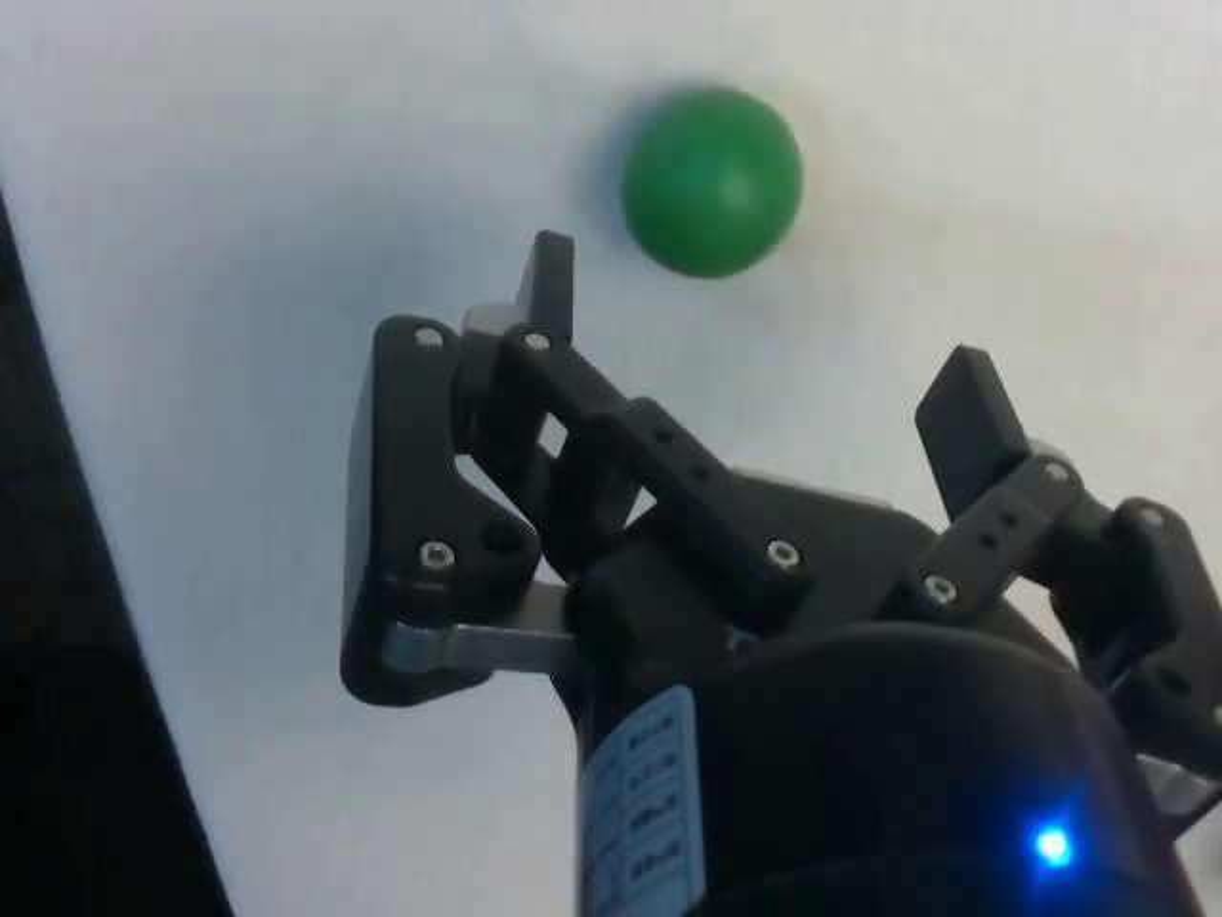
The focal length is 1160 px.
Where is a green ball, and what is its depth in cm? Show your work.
Pixel: (715, 163)
Edge pixels: (670, 269), (755, 100)
Size in the image = √((755 − 670)² + (269 − 100)²) = 189 px
Actual size ≈ 4.3 cm
Distance = focal length × actual size / size in the image = 1160 × 4.3 / 189 = 26.4 cm
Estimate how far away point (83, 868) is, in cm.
134.0
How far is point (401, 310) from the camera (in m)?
0.327
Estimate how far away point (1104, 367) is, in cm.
33.9
